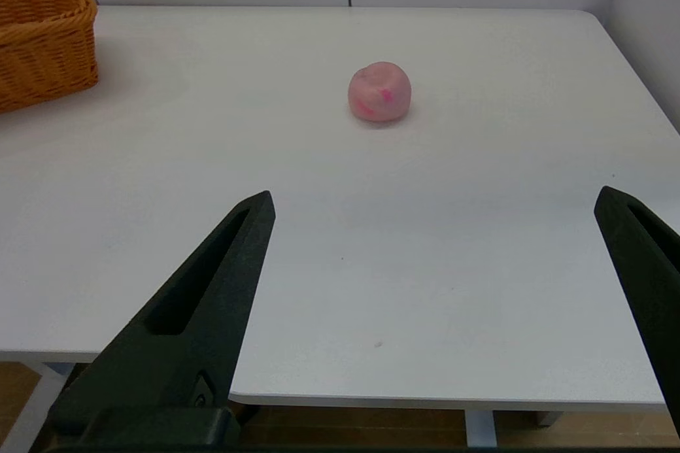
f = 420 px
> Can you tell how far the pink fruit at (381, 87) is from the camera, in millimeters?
391mm
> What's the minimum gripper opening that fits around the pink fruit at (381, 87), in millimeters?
59mm
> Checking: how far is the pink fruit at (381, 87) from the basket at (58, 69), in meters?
0.336m
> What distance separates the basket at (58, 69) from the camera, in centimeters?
42.9cm
